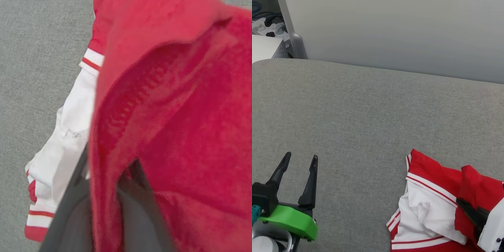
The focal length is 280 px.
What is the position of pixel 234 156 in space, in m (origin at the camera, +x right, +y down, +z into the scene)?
(0.056, 0.016, 0.151)

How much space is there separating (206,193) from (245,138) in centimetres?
3.5

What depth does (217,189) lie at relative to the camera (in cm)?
15.4

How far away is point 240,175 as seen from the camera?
15.1 cm

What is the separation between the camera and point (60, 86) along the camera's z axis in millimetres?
244

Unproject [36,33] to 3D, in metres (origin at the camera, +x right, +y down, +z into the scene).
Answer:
(-0.093, -0.097, 0.279)

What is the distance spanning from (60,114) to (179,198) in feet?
0.37

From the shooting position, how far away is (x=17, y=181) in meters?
0.25

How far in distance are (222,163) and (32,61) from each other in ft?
0.67

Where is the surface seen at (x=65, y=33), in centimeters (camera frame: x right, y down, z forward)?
(-5.7, -8.8, 25.6)

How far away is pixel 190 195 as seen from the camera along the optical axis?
0.512 ft

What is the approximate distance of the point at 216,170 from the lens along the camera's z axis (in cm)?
15.3

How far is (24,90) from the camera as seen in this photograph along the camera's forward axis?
268mm

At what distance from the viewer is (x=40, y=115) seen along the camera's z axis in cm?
25.0

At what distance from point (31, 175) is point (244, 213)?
5.86 inches

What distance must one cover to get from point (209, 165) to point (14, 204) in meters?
0.18

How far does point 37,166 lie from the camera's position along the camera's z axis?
8.22 inches

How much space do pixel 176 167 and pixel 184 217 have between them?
0.086ft

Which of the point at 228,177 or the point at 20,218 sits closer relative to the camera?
the point at 228,177
